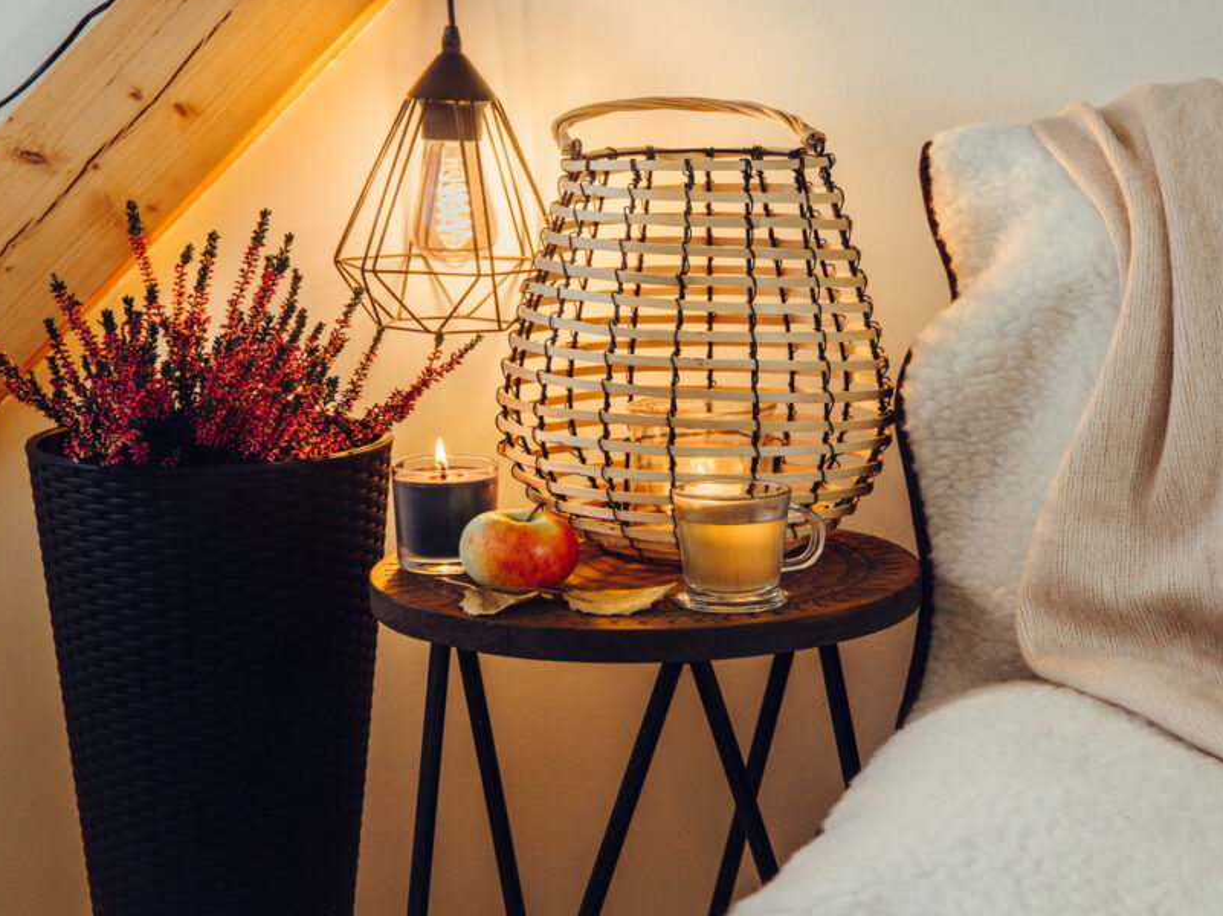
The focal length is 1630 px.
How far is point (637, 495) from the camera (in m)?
1.12
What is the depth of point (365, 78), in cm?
143.8
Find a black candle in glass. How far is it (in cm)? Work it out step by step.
Pixel: (438, 506)
Opposite edges: (409, 570), (461, 455)
Apparent span = sqrt((461 - 409)^2 + (570 - 455)^2) = 126 px
Real span: about 8.9 cm
Depth = focal length * real span / apparent span = 1630 * 8.9 / 126 = 115.1 cm
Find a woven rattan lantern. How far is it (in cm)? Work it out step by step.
Pixel: (692, 333)
Opposite edges: (634, 553), (751, 103)
Apparent span = sqrt((751 - 634)^2 + (553 - 103)^2) = 465 px
Real span: about 32.9 cm
Depth = focal length * real span / apparent span = 1630 * 32.9 / 465 = 115.3 cm
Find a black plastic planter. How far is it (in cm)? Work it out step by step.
Pixel: (216, 674)
Opposite edges: (200, 466), (231, 913)
Apparent span = sqrt((231 - 200)^2 + (913 - 466)^2) = 448 px
Real span: about 31.7 cm
Depth = focal length * real span / apparent span = 1630 * 31.7 / 448 = 115.3 cm
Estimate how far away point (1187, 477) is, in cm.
106.1
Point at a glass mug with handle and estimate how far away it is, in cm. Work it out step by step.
Pixel: (738, 542)
Opposite edges: (678, 545), (822, 541)
Apparent span = sqrt((822 - 678)^2 + (545 - 541)^2) = 144 px
Real span: about 9.2 cm
Depth = focal length * real span / apparent span = 1630 * 9.2 / 144 = 104.1 cm
